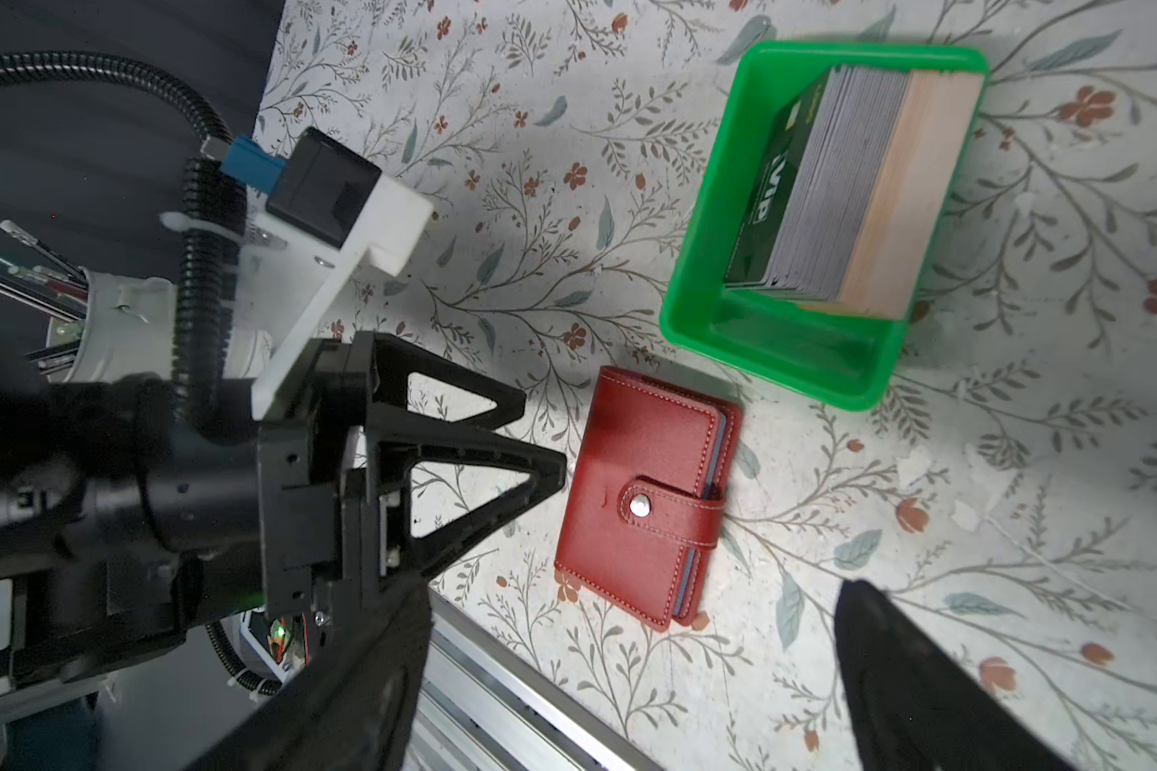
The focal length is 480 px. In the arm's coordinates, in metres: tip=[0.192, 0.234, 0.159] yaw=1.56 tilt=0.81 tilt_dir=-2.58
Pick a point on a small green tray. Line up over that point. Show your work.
Small green tray: at (827, 355)
Spot straight below the gripper: (787, 503)
Offset right in the picture ≈ 0.022 m
Offset up in the picture ≈ 0.063 m
Picture right, in the arm's axes = (cos(yaw), sin(yaw)) = (cos(1.56), sin(1.56)) = (0.011, 1.000)
Picture up, in the arm's axes = (-sin(yaw), cos(yaw)) = (-1.000, 0.011)
Move = offset right × picture right + offset up × picture up = 0.022 × (0.011, 1.000) + 0.063 × (-1.000, 0.011) = (-0.063, 0.023) m
Target = tip + move = (0.192, 0.234) + (-0.063, 0.023) = (0.129, 0.257) m
Distance to move = √((-0.063)² + 0.023²) = 0.067 m
Lined up already (within 0.02 m)? 0.067 ≥ 0.02, so no
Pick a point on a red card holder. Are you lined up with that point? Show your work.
Red card holder: at (641, 525)
Spot straight below the gripper: (787, 503)
Offset right in the picture ≈ -0.066 m
Offset up in the picture ≈ -0.011 m
Picture right, in the arm's axes = (cos(yaw), sin(yaw)) = (cos(1.56), sin(1.56)) = (0.011, 1.000)
Picture up, in the arm's axes = (-sin(yaw), cos(yaw)) = (-1.000, 0.011)
Move = offset right × picture right + offset up × picture up = -0.066 × (0.011, 1.000) + (-0.011) × (-1.000, 0.011) = (0.010, -0.066) m
Target = tip + move = (0.192, 0.234) + (0.010, -0.066) = (0.202, 0.168) m
Distance to move = √(0.010² + (-0.066)²) = 0.067 m
Lined up (within 0.02 m)? 0.067 ≥ 0.02, so no
